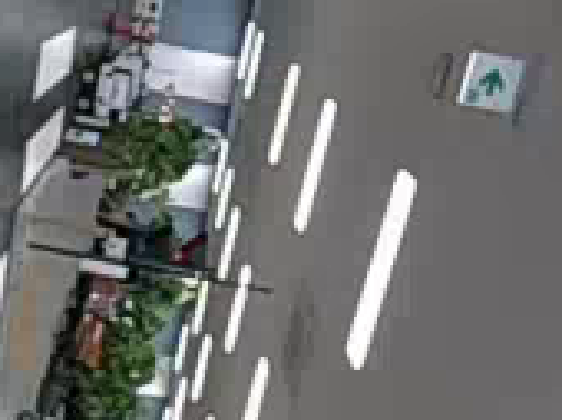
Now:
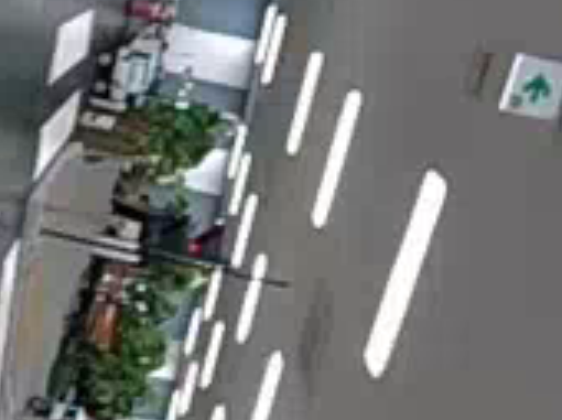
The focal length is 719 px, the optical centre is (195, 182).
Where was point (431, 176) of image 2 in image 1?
[402, 176]
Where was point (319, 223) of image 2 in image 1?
[300, 227]
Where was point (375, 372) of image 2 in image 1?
[355, 365]
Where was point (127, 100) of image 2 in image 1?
[110, 117]
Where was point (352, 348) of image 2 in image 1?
[333, 346]
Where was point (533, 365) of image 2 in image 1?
[498, 342]
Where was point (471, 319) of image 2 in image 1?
[441, 305]
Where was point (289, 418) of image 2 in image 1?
out of view
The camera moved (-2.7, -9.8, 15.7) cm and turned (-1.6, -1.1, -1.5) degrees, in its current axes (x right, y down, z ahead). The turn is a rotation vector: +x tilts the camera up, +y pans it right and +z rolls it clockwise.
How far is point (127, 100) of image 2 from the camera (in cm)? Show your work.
In image 1: (110, 117)
Lens distortion: small
With the camera's turn undone = (110, 117) rotated by (1.6, 1.1, 1.5) degrees = (126, 95)
Disparity in y = 95 - 100 = -5 px, too small to triangulate
Depth by eye ≈ 963.1 cm
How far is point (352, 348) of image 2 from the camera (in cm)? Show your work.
In image 1: (333, 346)
Lens distortion: small
With the camera's turn undone = (333, 346) rotated by (1.6, 1.1, 1.5) degrees = (342, 329)
Disparity in y = 329 - 348 = -19 px
Pixels from centre = 329 - 182 = 147 px
Depth = (focal length * move down - pixels from centre * move ahead) / disparity = (719 * (-9.8) - 147 * 15.7) / (-19) = (-7046.2 - 2307.9) / (-19) = -9354.1 / (-19) = 492.3 cm
